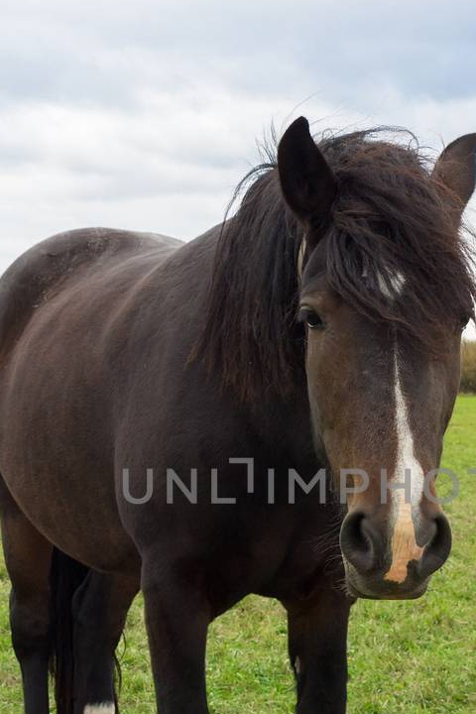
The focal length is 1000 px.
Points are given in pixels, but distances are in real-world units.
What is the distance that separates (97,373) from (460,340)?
4.97ft

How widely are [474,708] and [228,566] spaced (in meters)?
2.84

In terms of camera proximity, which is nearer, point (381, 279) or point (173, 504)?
point (381, 279)

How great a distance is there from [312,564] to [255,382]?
2.04ft

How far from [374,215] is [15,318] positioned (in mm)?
2762

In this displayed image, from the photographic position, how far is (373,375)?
8.29 ft

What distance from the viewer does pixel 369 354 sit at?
255 cm

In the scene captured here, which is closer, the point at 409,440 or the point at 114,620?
the point at 409,440

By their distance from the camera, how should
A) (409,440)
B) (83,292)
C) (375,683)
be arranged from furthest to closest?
1. (375,683)
2. (83,292)
3. (409,440)

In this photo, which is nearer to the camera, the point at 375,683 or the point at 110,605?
the point at 110,605

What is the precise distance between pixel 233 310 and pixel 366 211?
1.92 feet

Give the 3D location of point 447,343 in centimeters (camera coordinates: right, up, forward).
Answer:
(57, 4, 267)

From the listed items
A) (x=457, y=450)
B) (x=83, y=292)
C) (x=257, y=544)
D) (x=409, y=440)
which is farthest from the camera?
(x=457, y=450)

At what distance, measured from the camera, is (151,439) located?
10.5 ft

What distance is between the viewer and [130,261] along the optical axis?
4461 millimetres

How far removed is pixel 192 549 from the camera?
3.04 m

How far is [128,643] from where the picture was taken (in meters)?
7.03

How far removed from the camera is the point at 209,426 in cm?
308

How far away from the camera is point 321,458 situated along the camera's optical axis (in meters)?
2.83

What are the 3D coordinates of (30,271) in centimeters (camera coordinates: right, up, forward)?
(-100, 40, 510)

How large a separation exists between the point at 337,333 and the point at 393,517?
53cm

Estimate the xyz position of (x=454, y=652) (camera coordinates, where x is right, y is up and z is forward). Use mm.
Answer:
(1424, -1941, 6309)

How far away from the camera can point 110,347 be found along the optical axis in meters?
3.72
